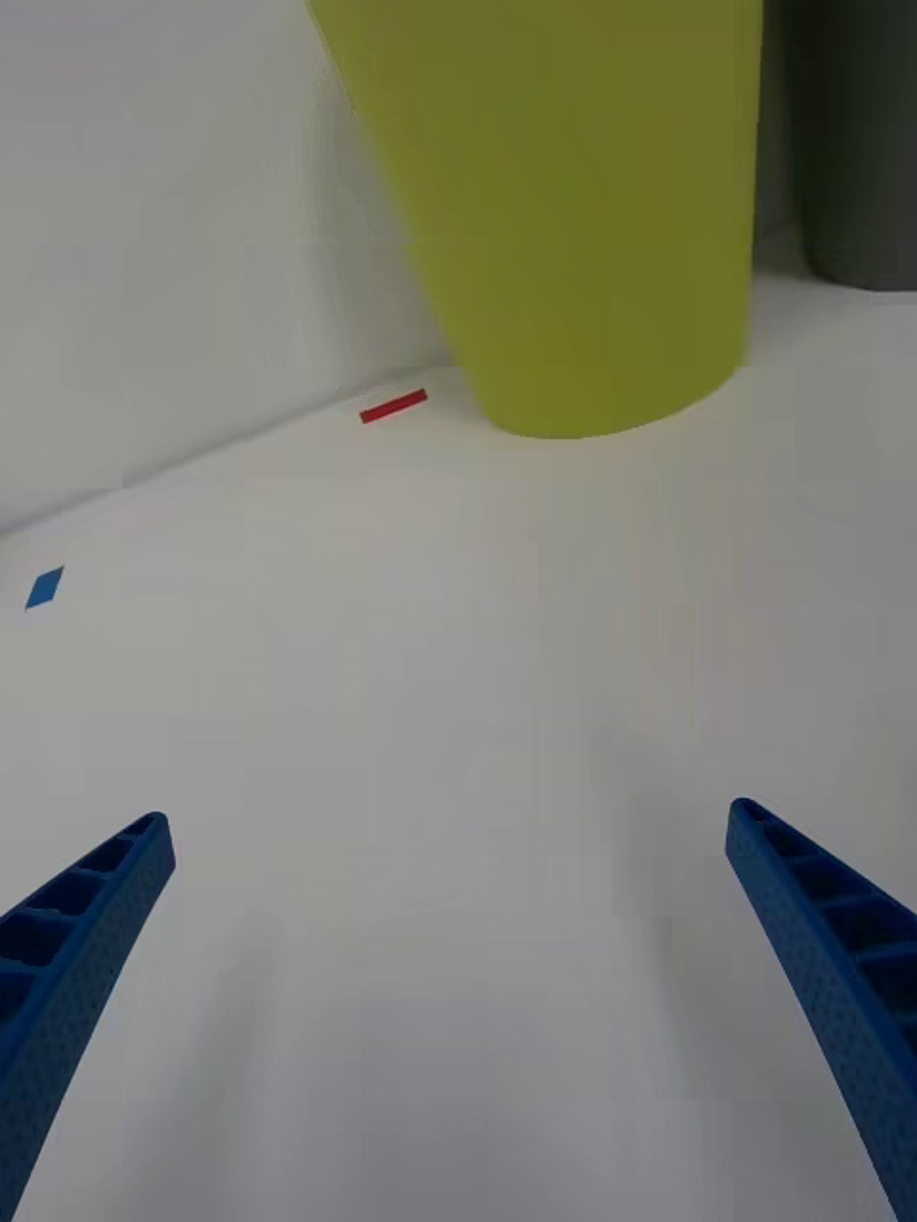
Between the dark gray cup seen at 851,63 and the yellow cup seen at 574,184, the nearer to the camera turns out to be the yellow cup.
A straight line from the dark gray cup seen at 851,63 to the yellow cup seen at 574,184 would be 17.3 cm long.
